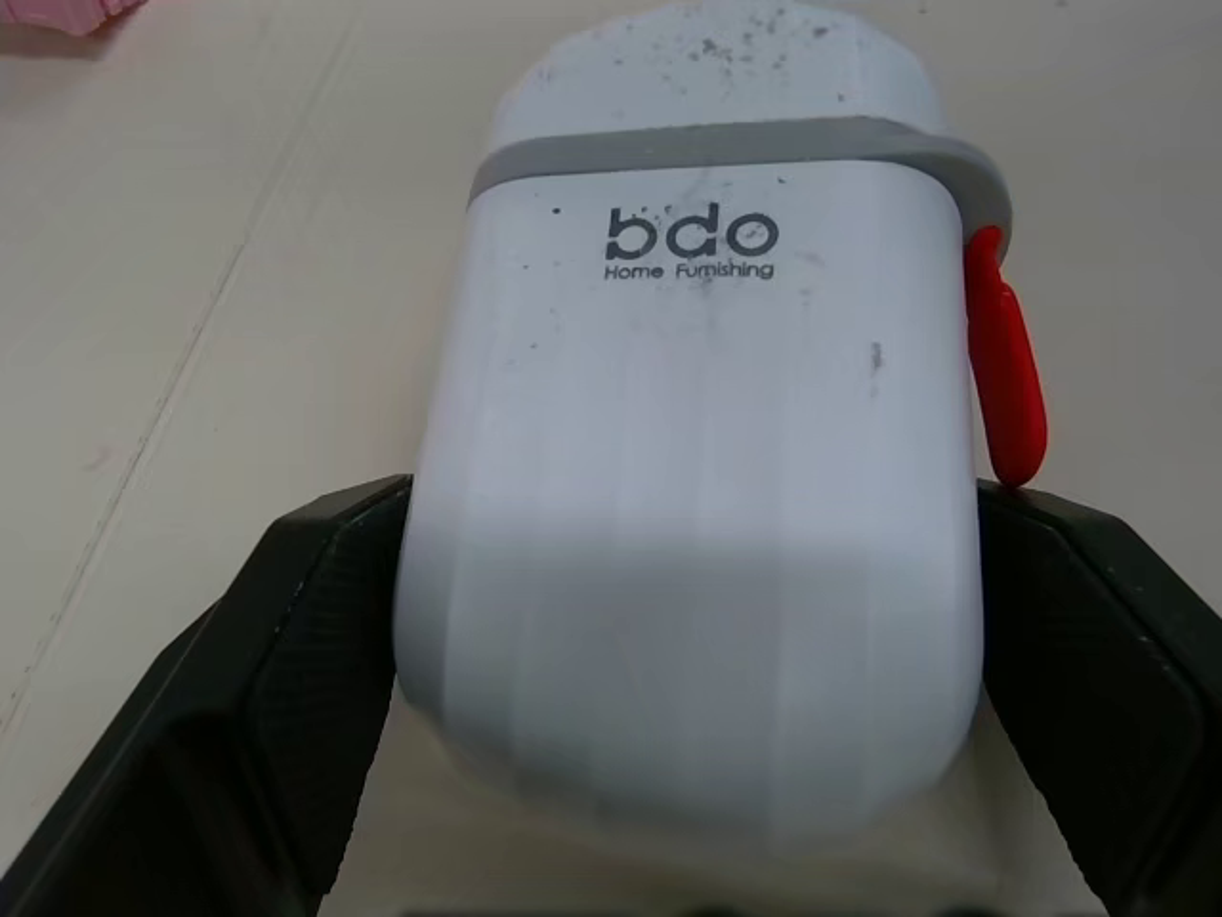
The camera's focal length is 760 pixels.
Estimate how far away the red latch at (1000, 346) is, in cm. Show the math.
Physical size ≈ 3.2 cm
Edges: (977, 231), (1028, 482)
Size in the image = √((1028 - 977)² + (482 - 231)²) = 256 px
Depth = focal length × physical size / size in the image = 760 × 3.2 / 256 = 9.5 cm
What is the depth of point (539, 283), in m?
0.09
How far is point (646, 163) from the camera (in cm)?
8.7
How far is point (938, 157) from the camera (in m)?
0.09
